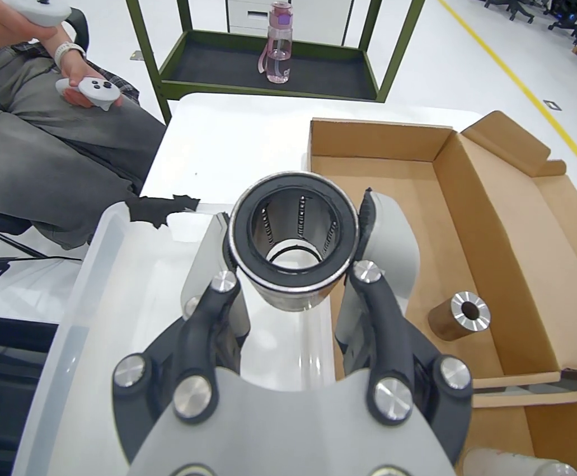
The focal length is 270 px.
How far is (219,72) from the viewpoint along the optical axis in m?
0.849

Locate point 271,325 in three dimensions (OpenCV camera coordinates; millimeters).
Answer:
(-20, 93, 296)

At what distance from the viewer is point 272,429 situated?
5.7 cm

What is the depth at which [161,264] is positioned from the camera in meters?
0.327

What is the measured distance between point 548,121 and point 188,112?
226.8 centimetres

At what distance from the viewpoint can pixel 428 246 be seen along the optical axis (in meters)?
0.339

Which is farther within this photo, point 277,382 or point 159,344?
point 277,382

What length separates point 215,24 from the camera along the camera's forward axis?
191.0cm

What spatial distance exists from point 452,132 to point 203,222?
365mm

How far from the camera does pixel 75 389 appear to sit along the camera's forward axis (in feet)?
0.860

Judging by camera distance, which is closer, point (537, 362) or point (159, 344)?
point (159, 344)

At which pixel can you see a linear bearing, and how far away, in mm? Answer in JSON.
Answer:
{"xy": [290, 287], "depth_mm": 101}

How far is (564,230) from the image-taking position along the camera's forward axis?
369mm

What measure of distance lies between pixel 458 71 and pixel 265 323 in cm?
236.3

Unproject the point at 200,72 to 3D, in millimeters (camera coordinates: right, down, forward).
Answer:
(-294, -543, 841)

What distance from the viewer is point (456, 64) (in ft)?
5.992

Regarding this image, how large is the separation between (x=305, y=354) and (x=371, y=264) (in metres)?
0.214

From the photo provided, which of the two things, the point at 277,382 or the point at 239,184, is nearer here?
the point at 277,382
